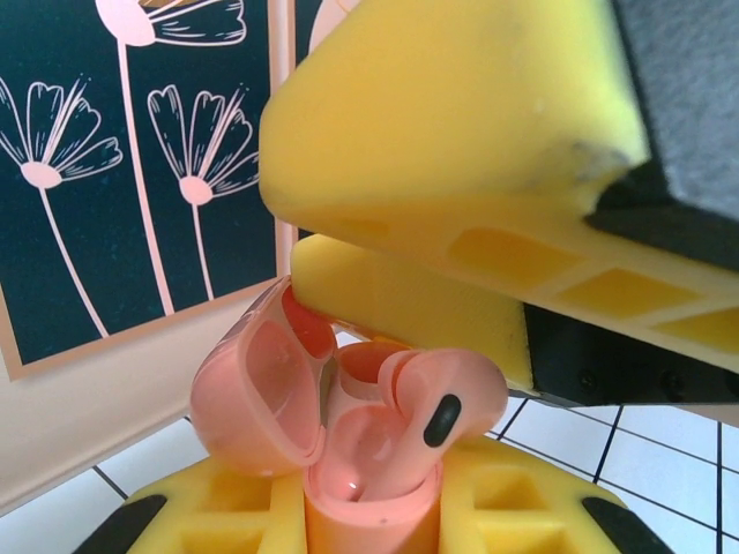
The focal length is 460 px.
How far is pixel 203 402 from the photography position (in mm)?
60

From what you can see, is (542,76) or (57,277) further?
(57,277)

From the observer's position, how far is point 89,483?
42.6 cm

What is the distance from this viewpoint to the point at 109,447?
481 mm

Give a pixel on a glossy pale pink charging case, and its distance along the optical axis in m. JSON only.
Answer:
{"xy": [348, 461], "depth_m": 0.066}

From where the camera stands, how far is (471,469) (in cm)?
6.8

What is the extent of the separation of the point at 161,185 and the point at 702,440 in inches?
25.87

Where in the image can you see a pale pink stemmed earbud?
(416, 387)

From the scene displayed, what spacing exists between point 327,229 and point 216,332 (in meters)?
0.56

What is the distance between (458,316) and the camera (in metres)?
0.11

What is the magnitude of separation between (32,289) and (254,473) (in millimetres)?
438

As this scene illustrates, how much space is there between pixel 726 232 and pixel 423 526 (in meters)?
0.05

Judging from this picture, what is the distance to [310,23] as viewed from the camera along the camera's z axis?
1.902ft

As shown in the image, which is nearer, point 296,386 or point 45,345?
point 296,386

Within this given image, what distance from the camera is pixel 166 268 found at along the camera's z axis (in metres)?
0.50

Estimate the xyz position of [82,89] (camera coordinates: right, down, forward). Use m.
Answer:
(-0.249, -0.166, 0.395)

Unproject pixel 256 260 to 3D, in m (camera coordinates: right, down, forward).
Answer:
(-0.145, -0.025, 0.601)

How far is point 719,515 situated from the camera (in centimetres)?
41.5

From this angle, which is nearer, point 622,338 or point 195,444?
point 622,338
